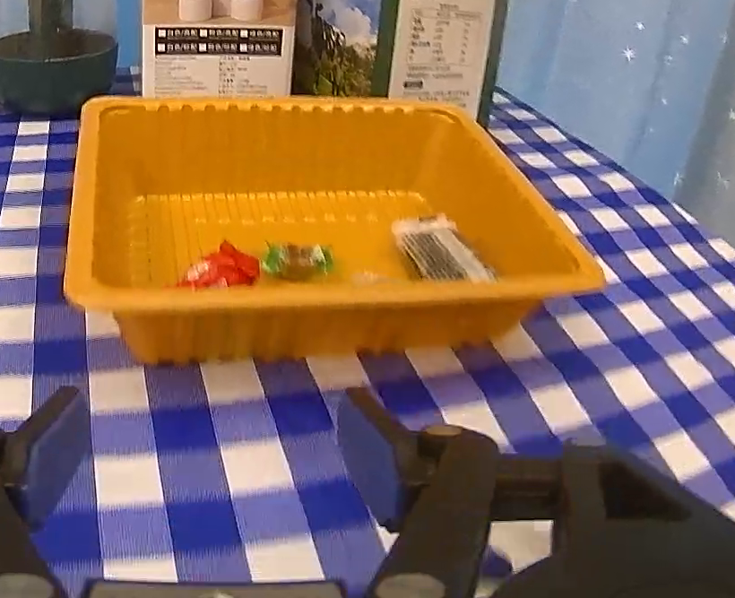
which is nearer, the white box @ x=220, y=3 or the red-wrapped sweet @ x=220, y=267 the red-wrapped sweet
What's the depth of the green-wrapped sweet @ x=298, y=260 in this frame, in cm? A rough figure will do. about 39 centimeters
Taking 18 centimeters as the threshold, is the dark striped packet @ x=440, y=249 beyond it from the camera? yep
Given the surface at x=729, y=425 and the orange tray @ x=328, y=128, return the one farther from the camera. the orange tray @ x=328, y=128
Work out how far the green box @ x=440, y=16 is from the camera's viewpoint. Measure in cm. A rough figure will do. about 51 centimeters
